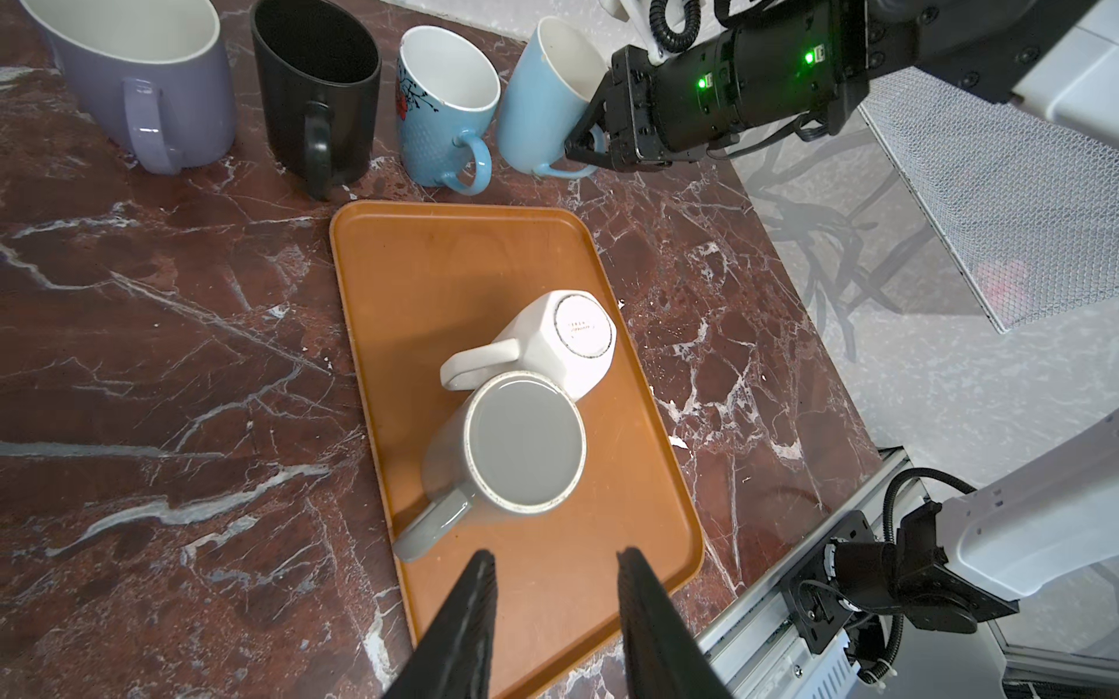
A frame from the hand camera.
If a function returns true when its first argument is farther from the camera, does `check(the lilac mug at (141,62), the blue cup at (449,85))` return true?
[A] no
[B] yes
[A]
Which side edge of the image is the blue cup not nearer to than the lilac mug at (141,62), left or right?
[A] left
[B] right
[A]
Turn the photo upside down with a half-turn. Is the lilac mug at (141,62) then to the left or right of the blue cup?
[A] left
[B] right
[B]
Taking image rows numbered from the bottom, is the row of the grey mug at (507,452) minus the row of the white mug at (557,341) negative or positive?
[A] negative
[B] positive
[A]
